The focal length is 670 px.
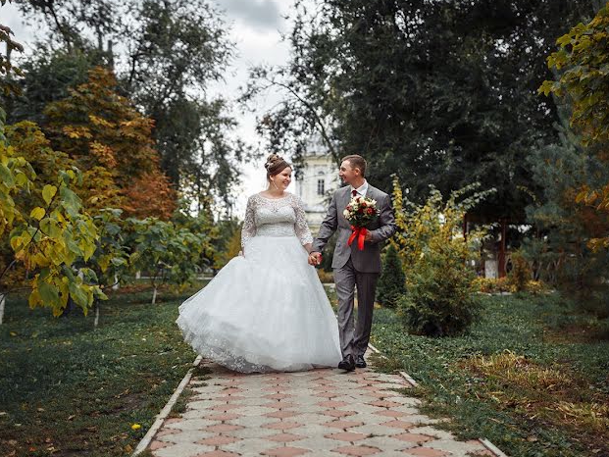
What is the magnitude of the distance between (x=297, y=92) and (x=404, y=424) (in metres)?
25.2

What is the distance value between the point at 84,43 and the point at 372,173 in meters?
11.6

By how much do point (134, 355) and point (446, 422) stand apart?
5.16 meters

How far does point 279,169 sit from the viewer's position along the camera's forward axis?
7800 millimetres

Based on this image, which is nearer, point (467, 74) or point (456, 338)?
point (456, 338)

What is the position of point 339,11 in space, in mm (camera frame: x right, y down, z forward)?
(1313, -8018, 24849)

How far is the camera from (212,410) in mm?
5384

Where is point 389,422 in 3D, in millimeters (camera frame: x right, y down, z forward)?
(634, 1438, 4952)

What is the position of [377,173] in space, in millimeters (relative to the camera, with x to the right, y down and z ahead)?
(2530, -1927, 23289)

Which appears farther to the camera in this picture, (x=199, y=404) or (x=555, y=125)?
(x=555, y=125)

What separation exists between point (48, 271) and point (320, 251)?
290cm

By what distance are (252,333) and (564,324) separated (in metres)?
7.48

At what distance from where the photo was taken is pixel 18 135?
10743 mm

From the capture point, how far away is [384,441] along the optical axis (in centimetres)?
443

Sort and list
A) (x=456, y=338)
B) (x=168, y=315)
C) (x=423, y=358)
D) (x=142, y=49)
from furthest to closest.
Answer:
(x=142, y=49) > (x=168, y=315) > (x=456, y=338) > (x=423, y=358)

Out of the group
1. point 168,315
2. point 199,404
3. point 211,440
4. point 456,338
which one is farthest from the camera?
point 168,315

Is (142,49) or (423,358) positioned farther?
(142,49)

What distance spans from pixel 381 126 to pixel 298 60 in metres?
6.05

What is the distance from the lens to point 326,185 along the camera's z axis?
221 feet

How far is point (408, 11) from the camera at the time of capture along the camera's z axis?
77.4 feet

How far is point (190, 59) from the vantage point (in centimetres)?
2582

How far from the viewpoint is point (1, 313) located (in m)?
13.4

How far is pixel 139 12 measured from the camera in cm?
2578
